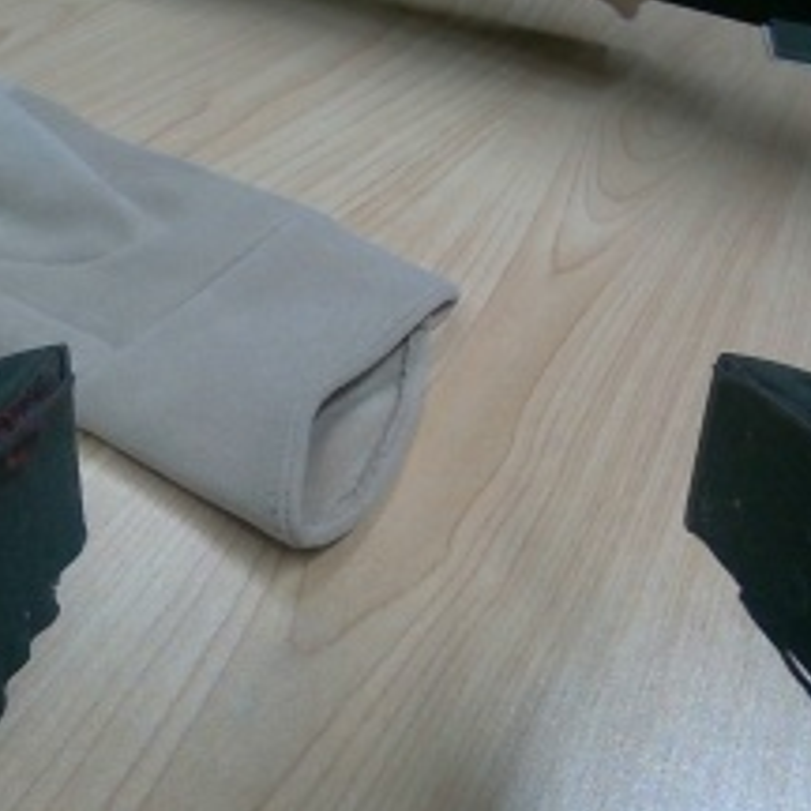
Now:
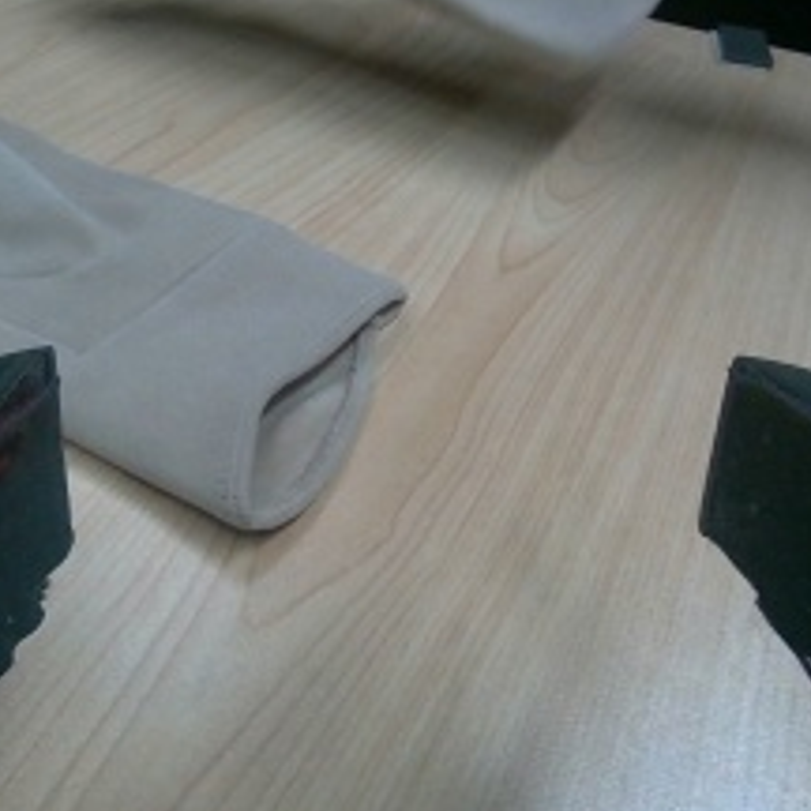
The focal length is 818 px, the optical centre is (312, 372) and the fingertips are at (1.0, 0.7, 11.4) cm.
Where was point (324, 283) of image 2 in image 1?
[373, 280]
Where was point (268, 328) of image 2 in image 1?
[315, 327]
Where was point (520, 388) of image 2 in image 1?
[577, 400]
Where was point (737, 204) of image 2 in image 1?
[797, 210]
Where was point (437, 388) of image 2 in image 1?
[492, 397]
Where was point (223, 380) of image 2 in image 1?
[269, 382]
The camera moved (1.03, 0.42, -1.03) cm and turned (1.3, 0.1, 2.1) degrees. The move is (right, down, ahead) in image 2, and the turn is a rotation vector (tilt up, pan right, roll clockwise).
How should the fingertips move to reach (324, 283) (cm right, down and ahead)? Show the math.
In image 1: (373, 280)
Lens distortion: small
With the camera's turn undone = (373, 280) rotated by (-1.3, -0.1, -2.1) degrees = (368, 297)
Parallax in x = 368 − 324 = 44 px
Pixels from centre = 368 − 312 = 56 px
Depth = (focal length × move right − pixels from centre × move ahead) ÷ parallax = (818 × 1.03 − 56 × (-1.03)) ÷ 44 = (842.54 − (-57.68)) ÷ 44 = 900.22 ÷ 44 = 20.5 cm
Right of the camera = (x − centre x) × depth ÷ focal length = (324 − 312) × 20.5 ÷ 818 = 0.3 cm
Down from the camera = (y − centre y) × depth ÷ focal length = (283 − 372) × 20.5 ÷ 818 = -2.2 cm
From the fingertips = (right, down, depth) − fingertips = (0.3, -2.2, 20.5) − (1.0, 0.7, 11.4) = (-0.7, -2.9, 9.1) cm
Would closing now pinch that exact spot? no
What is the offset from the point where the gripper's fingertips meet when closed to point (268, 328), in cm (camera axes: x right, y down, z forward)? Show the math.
In image 1: (315, 327)
Lens distortion: small
With the camera's turn undone = (315, 327) rotated by (-1.3, -0.1, -2.1) degrees = (312, 346)
Parallax in x = 312 − 268 = 44 px
Pixels from centre = 312 − 312 = 0 px
Depth = (focal length × move right − pixels from centre × move ahead) ÷ parallax = (818 × 1.03 − 0 × (-1.03)) ÷ 44 = (842.54 − 0) ÷ 44 = 842.54 ÷ 44 = 19.1 cm
Right of the camera = (x − centre x) × depth ÷ focal length = (268 − 312) × 19.1 ÷ 818 = -1.0 cm
Down from the camera = (y − centre y) × depth ÷ focal length = (328 − 372) × 19.1 ÷ 818 = -1.0 cm
From the fingertips = (right, down, depth) − fingertips = (-1.0, -1.0, 19.1) − (1.0, 0.7, 11.4) = (-2.0, -1.7, 7.7) cm
Would closing now pinch that exact spot? no
